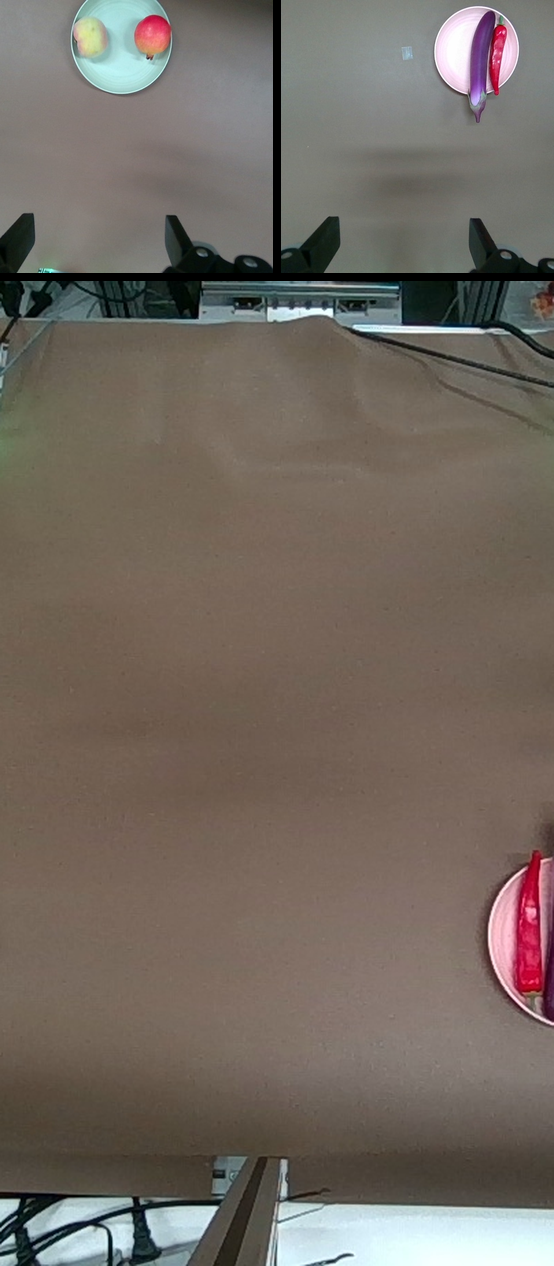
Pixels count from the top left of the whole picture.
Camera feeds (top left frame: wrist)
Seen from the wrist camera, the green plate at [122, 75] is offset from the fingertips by 30mm to the right.
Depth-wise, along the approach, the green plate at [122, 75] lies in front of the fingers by 392mm.
